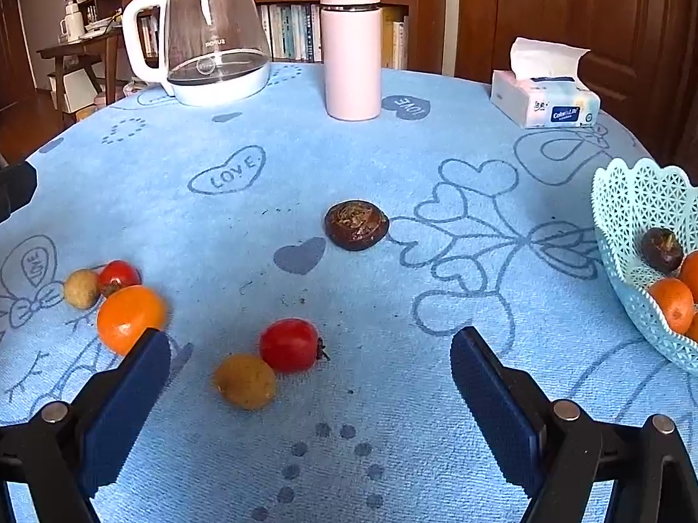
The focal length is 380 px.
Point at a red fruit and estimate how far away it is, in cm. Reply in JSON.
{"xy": [291, 344], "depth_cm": 17.2}
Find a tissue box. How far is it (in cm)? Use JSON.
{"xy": [534, 103], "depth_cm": 36.6}
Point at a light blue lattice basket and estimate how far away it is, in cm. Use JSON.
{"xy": [631, 201], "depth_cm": 22.8}
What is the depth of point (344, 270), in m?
0.237
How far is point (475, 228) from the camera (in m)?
0.257
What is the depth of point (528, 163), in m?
0.320
